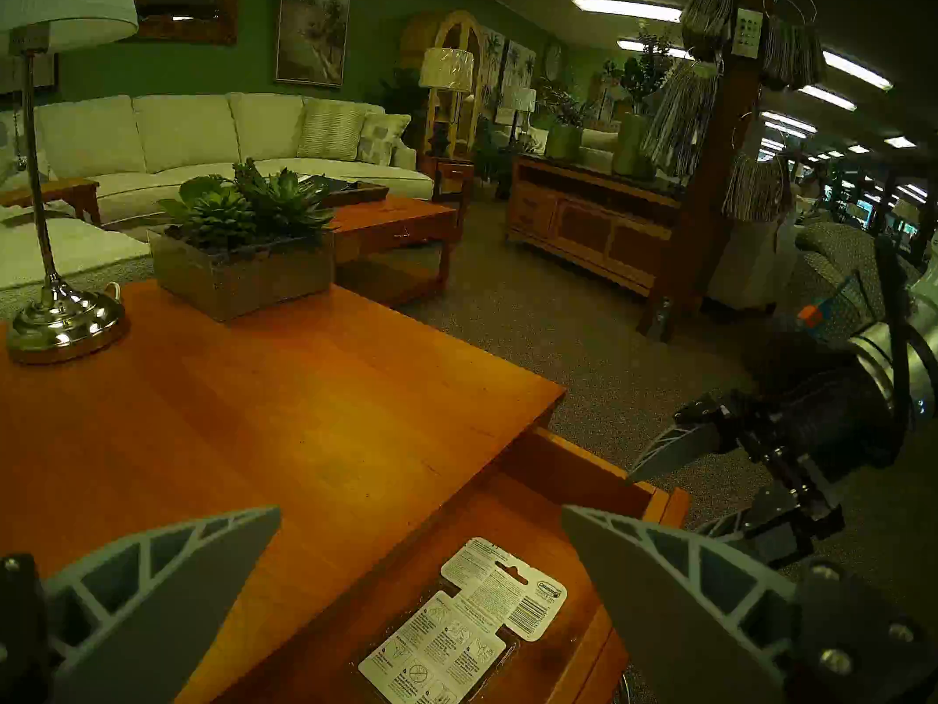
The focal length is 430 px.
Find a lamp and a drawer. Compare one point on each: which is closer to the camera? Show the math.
Lamp: at (63, 324), depth ≈ 43.1 cm
Drawer: at (532, 205), depth ≈ 303.8 cm
Comparison: 43.1 < 303.8
Closer: lamp
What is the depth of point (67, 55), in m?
1.807
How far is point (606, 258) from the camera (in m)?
2.626
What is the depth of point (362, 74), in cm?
340.5
